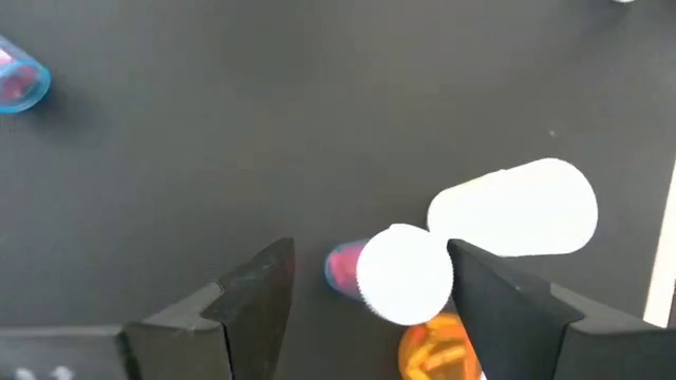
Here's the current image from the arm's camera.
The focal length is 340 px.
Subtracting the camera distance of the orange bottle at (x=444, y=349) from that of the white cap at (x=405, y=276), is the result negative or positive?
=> negative
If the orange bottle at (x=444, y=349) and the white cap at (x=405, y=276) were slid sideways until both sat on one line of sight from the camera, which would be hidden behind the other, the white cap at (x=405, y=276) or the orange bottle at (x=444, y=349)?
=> the orange bottle
